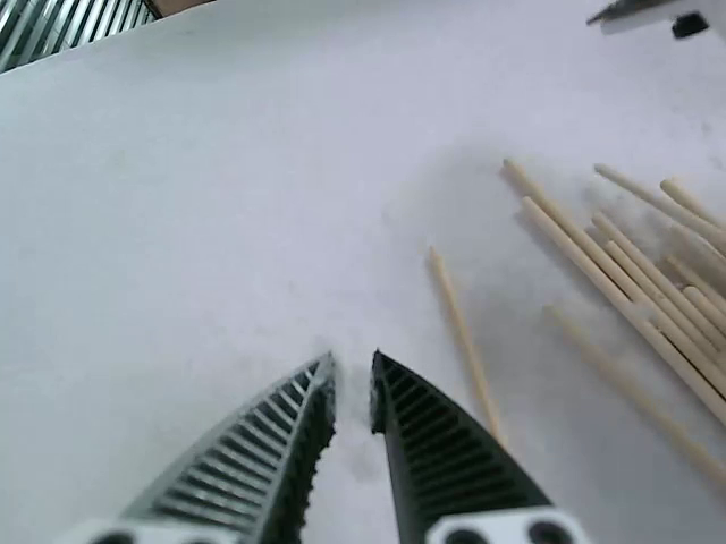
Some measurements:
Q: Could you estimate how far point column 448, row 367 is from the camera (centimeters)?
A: 21.5
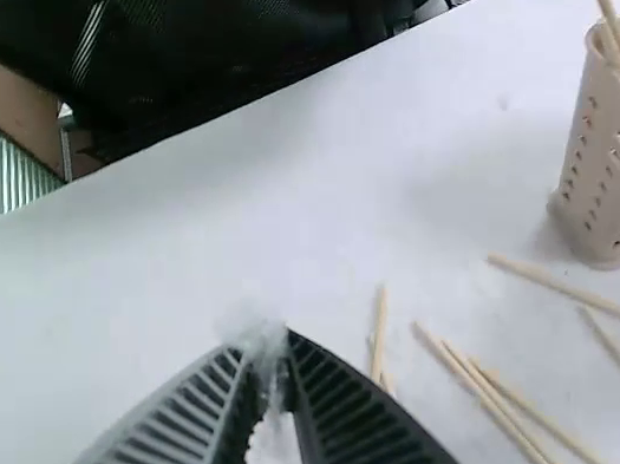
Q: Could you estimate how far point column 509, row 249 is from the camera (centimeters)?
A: 39.4
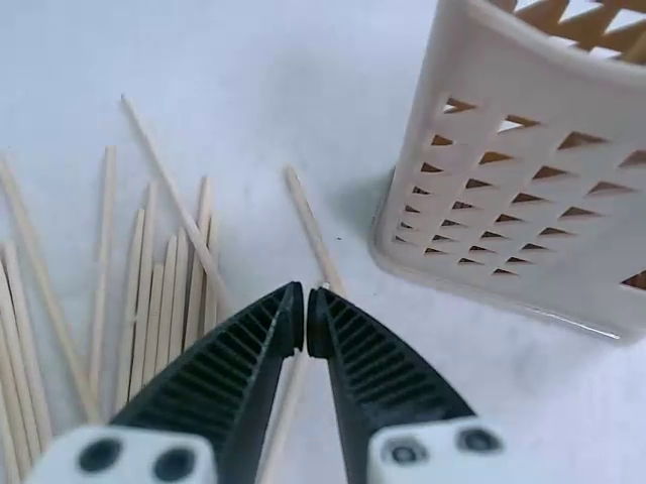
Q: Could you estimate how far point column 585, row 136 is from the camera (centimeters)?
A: 11.9
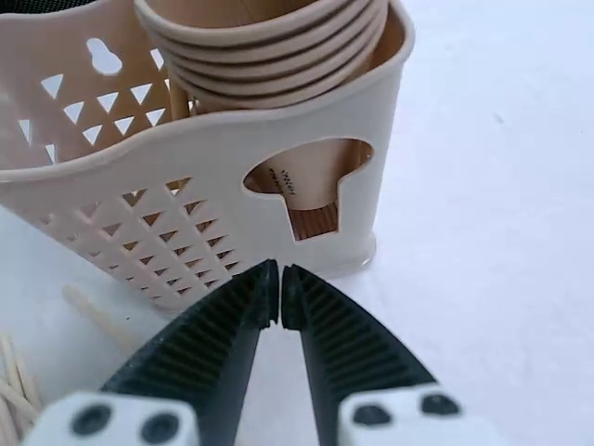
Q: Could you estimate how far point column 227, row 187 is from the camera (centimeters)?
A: 15.5
